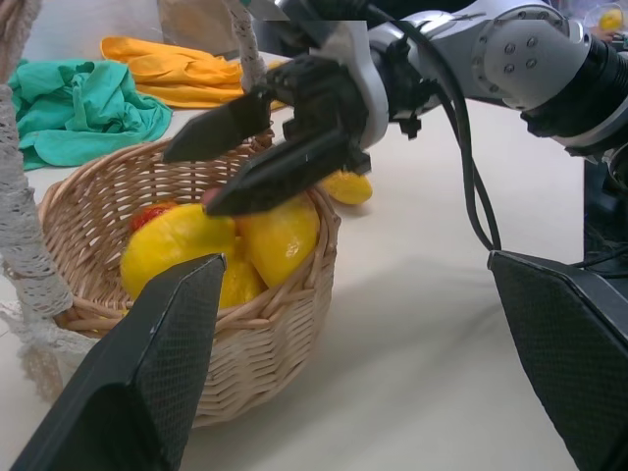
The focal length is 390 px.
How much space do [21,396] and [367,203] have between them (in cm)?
34.1

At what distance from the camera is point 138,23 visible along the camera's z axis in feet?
2.34

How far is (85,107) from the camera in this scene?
20.46 inches

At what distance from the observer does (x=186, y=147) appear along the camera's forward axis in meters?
0.24

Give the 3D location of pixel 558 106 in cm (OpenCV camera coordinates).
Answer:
(15.3, -8.1, 23.7)

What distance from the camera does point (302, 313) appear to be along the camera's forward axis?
0.719ft

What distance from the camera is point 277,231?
0.737ft

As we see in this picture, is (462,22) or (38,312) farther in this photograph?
(462,22)

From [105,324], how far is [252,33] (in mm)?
174

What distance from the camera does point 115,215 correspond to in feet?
1.03

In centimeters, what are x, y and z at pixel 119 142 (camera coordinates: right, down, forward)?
(-25.6, -12.7, 51.8)

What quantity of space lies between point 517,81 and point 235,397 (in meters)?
0.25

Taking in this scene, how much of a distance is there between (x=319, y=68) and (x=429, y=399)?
0.22 metres

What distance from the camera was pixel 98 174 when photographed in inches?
11.58

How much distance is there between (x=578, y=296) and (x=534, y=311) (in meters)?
0.01

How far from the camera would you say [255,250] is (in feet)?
0.74

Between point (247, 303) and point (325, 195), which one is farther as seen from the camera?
point (325, 195)

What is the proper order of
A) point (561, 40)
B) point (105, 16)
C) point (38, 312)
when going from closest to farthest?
point (38, 312), point (561, 40), point (105, 16)

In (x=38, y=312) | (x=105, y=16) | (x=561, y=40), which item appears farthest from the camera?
(x=105, y=16)

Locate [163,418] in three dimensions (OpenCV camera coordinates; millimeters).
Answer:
(-24, 30, 63)

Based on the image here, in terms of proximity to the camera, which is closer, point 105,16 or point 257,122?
point 257,122

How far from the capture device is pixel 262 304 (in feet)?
0.62

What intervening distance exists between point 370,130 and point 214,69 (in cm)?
56.9
